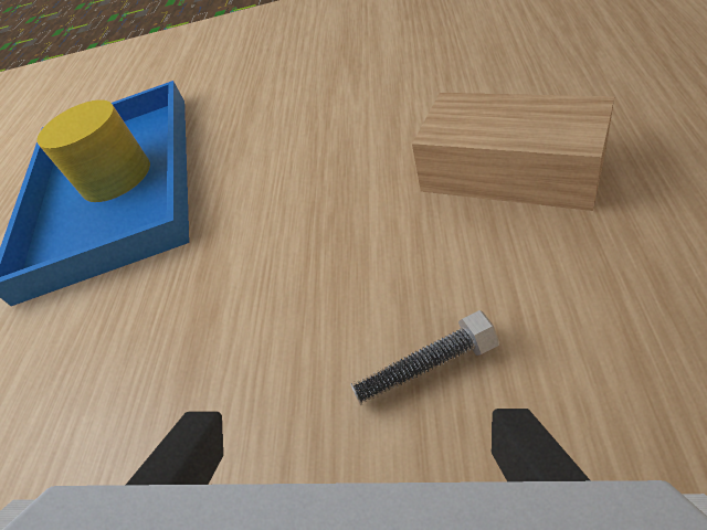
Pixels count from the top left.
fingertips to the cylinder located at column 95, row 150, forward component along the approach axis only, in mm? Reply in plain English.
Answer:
Measured along the approach axis, the fingertips are short of the cylinder located at column 95, row 150 by 208 mm.
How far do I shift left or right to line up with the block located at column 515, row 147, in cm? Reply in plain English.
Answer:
Compared with the fingertips, the block located at column 515, row 147 sits off to the side by 7.4 cm to the right.
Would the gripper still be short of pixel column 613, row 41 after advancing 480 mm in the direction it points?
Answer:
no
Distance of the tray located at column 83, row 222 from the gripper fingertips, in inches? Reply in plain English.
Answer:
The distance from the fingertips to the tray located at column 83, row 222 is 11.2 in.
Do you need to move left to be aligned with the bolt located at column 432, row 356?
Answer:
no
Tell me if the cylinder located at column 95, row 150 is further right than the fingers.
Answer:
no
